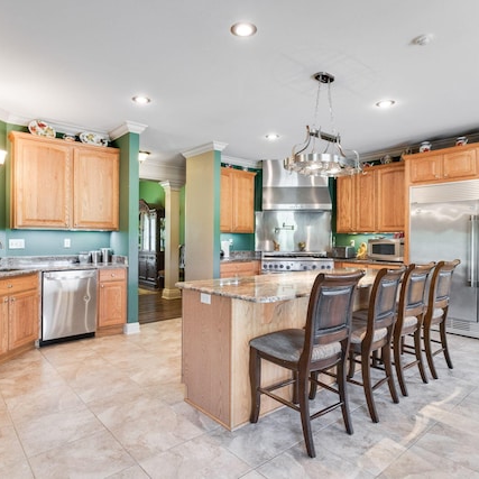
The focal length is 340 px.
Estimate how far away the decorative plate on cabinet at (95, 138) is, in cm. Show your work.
Opposite edges: (78, 136), (108, 141)
Real span: about 41.3 cm
Apparent span = sqrt((108 - 78)^2 + (141 - 136)^2) = 30 px
Depth = focal length * real span / apparent span = 340 * 41.3 / 30 = 468.1 cm
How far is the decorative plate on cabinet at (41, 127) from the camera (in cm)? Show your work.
Opposite edges: (27, 126), (56, 132)
Real span: about 35.7 cm
Apparent span = sqrt((56 - 27)^2 + (132 - 126)^2) = 30 px
Depth = focal length * real span / apparent span = 340 * 35.7 / 30 = 404.6 cm
